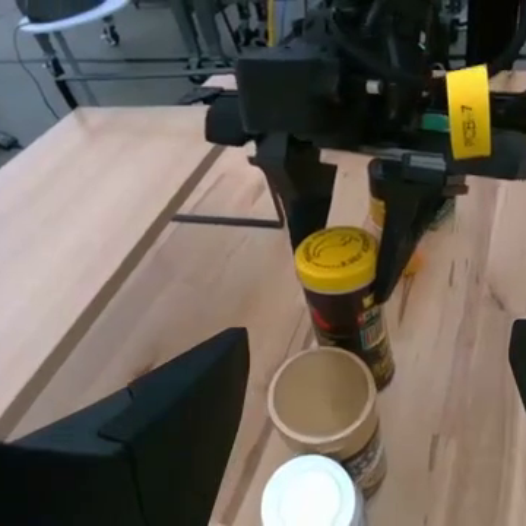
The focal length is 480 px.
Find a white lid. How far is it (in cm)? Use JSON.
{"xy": [310, 496], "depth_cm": 21.9}
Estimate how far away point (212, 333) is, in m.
0.439
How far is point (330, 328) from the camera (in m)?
0.275
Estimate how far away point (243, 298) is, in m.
0.465
